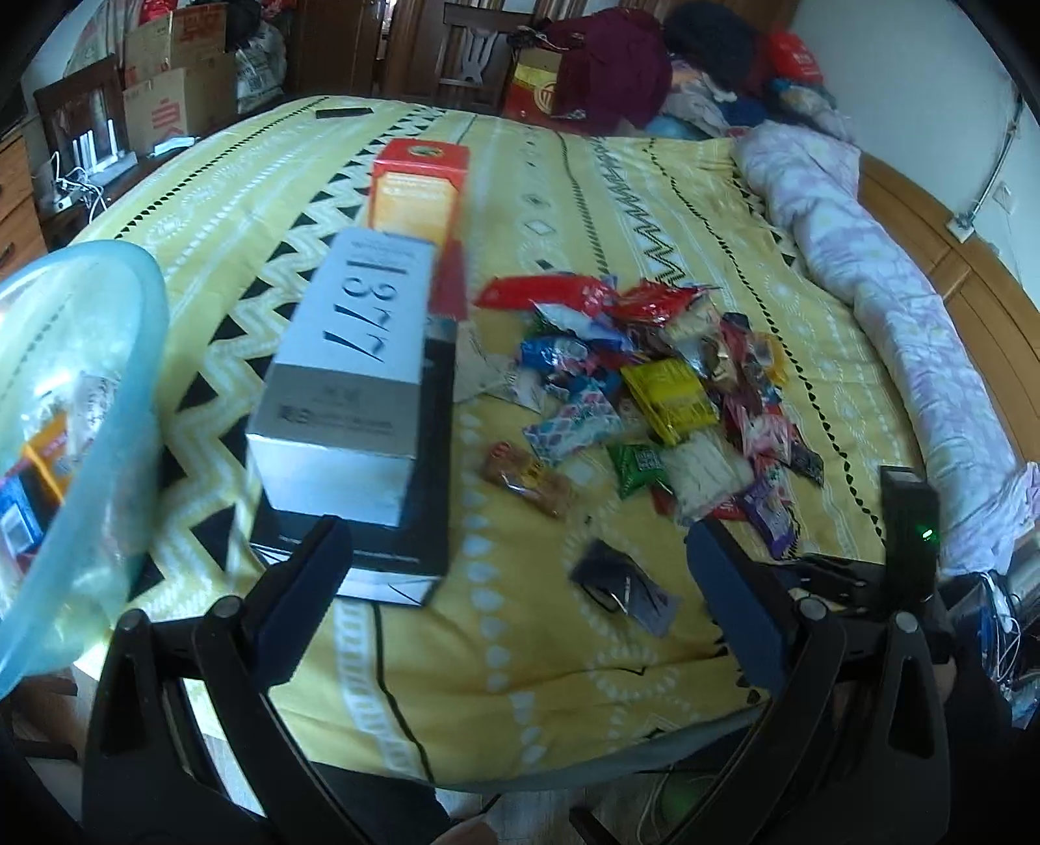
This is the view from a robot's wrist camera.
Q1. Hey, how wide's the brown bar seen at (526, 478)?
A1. Approx. 3.0 centimetres.

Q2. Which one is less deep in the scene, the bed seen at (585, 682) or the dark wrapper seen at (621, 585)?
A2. The bed.

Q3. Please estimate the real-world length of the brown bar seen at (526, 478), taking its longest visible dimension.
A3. Approx. 7.0 centimetres.

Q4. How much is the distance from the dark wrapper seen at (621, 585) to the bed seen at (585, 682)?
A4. Approx. 7.2 centimetres.

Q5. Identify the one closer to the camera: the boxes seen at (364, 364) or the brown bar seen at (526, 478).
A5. The boxes.

